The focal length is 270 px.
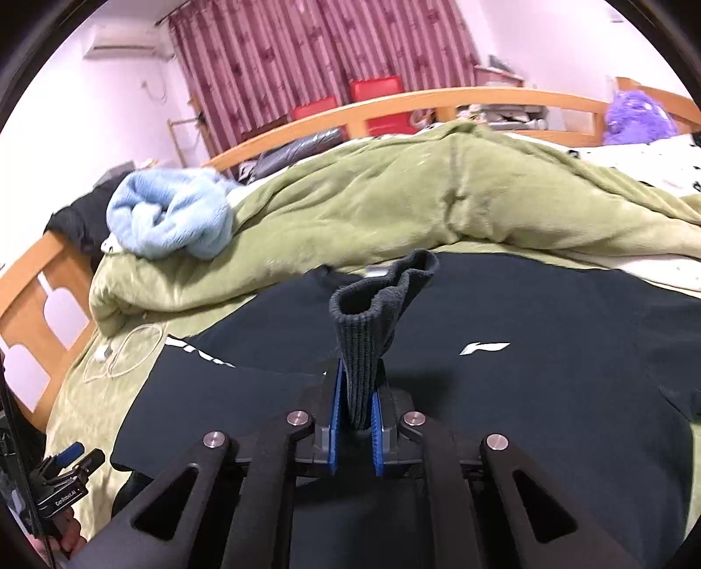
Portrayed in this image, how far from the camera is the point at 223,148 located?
6.166 ft

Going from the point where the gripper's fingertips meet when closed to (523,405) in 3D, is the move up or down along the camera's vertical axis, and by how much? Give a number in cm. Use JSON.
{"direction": "down", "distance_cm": 5.2}

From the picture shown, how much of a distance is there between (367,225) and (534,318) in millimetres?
276

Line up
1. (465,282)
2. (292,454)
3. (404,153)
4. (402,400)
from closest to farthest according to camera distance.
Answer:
(292,454)
(402,400)
(465,282)
(404,153)

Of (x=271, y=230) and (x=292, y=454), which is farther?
(x=271, y=230)

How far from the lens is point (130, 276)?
0.428m

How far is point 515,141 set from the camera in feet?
1.205

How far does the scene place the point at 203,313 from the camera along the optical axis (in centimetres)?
45.1

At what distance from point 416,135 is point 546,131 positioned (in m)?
0.604

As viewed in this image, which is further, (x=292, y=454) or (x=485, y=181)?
(x=485, y=181)

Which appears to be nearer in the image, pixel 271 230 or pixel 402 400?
pixel 402 400

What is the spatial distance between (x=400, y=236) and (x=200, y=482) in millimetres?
379

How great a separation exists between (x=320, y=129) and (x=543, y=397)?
827 mm

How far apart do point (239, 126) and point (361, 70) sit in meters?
1.078

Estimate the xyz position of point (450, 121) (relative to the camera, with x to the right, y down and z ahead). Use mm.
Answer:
(196, -367, 450)

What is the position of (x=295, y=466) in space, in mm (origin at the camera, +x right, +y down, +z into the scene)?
(-17, 48, 65)

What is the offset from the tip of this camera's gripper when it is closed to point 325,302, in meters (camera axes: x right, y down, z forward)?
(-0.041, -0.031, 0.221)

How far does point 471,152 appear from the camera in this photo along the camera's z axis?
13.97 inches

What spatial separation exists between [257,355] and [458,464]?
0.287 m

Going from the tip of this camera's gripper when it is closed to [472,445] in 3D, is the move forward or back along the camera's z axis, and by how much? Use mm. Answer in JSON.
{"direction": "back", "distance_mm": 60}

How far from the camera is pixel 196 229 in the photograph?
1.273ft

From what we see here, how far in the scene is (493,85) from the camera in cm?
113.5

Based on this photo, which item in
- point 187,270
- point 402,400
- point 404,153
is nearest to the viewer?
point 402,400

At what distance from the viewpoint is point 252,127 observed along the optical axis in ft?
5.810

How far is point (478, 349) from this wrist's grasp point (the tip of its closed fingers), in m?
0.161

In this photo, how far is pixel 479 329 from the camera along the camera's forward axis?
0.256 meters

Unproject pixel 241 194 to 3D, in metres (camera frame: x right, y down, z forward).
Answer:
(-0.248, -0.225, 0.517)
